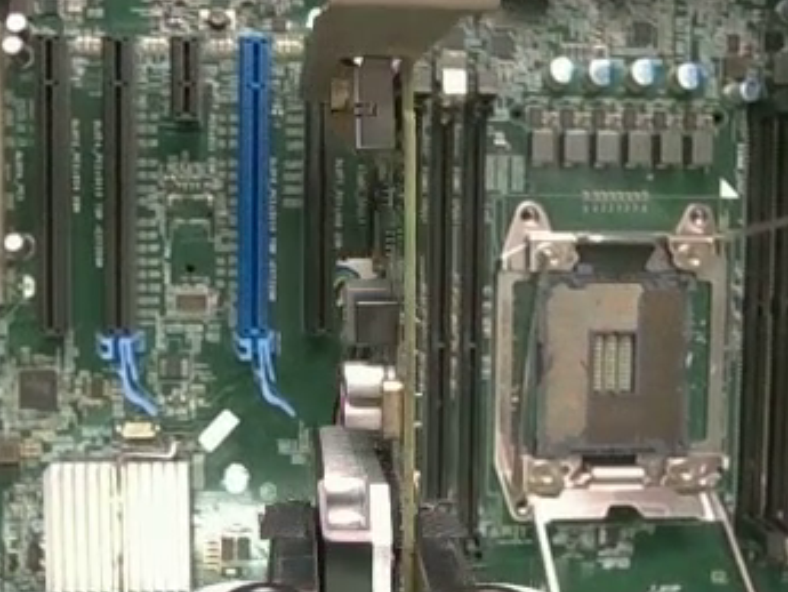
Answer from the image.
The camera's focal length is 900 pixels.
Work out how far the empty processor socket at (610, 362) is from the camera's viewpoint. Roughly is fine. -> ~289 millimetres.
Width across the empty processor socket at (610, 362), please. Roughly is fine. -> ~78 millimetres.
